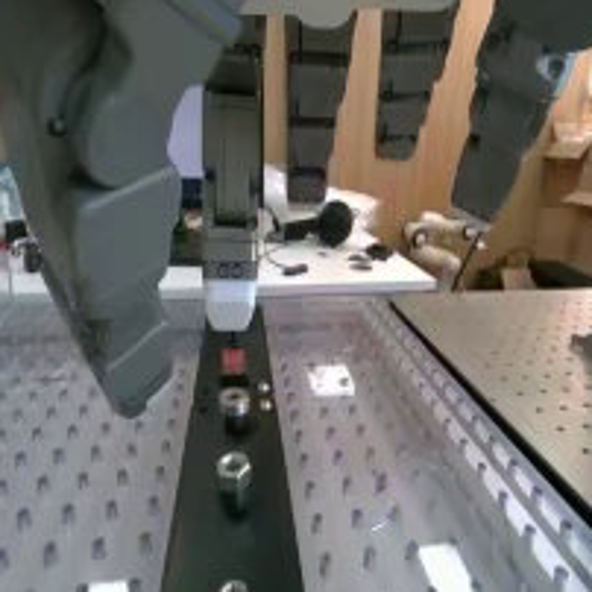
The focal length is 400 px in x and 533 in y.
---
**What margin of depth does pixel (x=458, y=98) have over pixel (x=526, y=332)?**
By about 2.319 m.

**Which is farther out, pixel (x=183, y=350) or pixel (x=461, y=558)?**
I'd go with pixel (x=183, y=350).

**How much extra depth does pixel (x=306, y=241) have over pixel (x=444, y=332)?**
My estimate is 0.727 m.

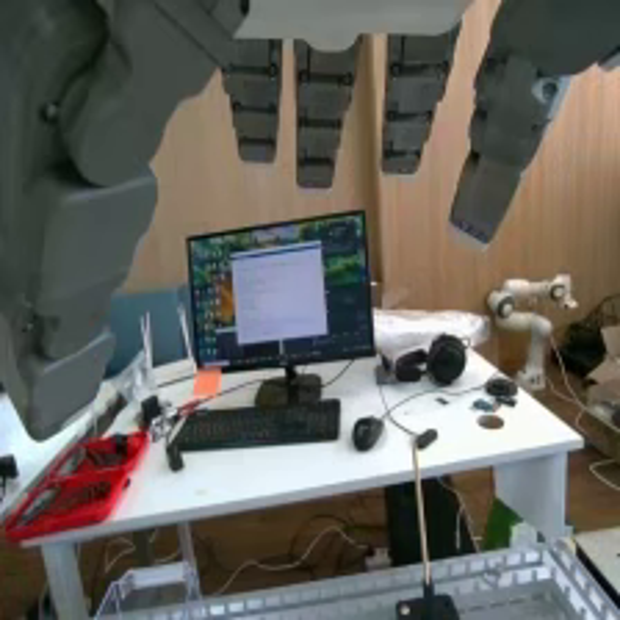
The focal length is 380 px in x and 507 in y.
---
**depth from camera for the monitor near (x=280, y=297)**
1.126 m from the camera.

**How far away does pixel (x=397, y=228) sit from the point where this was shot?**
The camera is 2.537 m from pixel (x=397, y=228).

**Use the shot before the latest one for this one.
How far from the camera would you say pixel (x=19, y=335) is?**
Roughly 0.458 m.

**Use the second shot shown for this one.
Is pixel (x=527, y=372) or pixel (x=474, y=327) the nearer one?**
Pixel (x=474, y=327) is nearer the lens.

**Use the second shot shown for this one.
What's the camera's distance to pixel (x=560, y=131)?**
The camera is 2.649 m from pixel (x=560, y=131).

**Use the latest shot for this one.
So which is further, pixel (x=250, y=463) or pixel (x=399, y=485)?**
Pixel (x=399, y=485) lies farther out.

